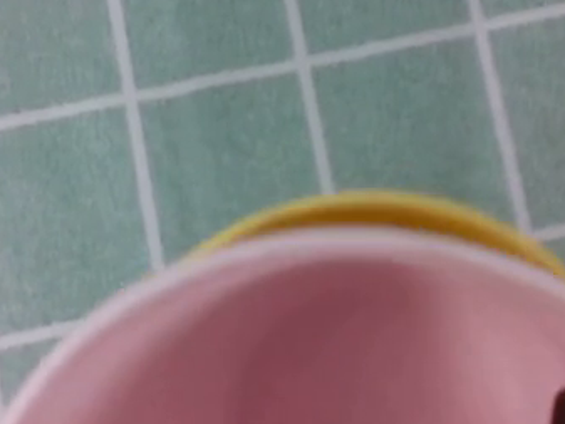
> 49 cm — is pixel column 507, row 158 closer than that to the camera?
Yes.
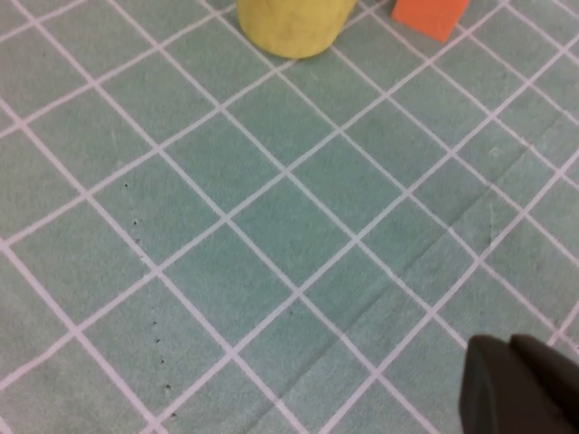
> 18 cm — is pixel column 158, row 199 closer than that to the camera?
No.
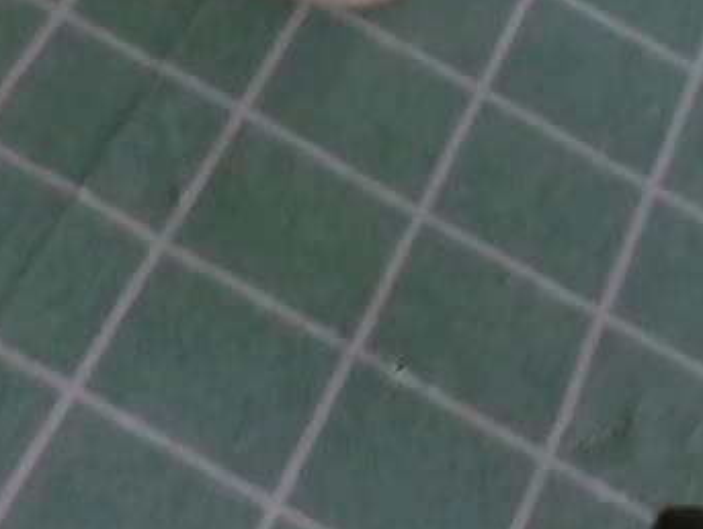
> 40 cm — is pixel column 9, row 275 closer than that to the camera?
Yes.
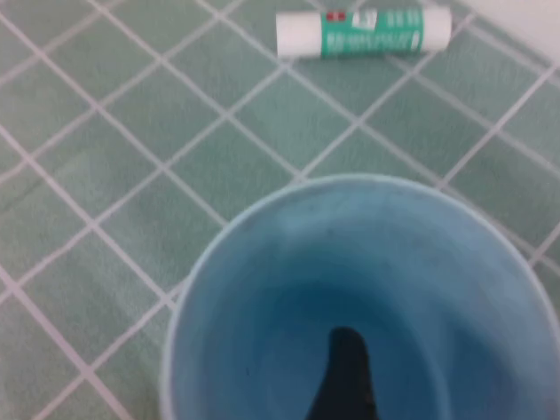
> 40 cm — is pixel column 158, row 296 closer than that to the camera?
Yes.
